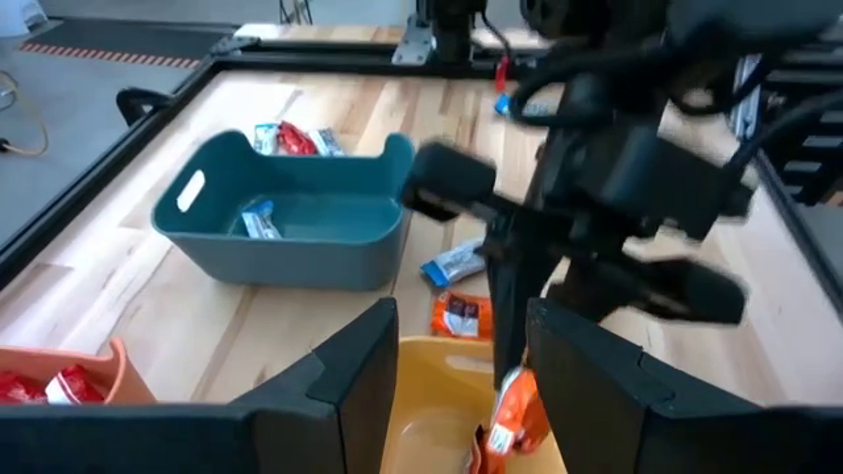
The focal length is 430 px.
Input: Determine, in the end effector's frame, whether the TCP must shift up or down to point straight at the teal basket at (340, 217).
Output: down
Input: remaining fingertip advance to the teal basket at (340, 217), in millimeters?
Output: 317
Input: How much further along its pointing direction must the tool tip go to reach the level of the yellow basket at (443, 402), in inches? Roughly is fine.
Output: 5
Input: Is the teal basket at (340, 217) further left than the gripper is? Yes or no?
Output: yes
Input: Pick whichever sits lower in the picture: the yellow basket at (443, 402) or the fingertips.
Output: the yellow basket at (443, 402)
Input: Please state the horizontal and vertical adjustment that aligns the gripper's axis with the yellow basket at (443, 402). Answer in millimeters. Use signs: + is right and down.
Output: 2, 146
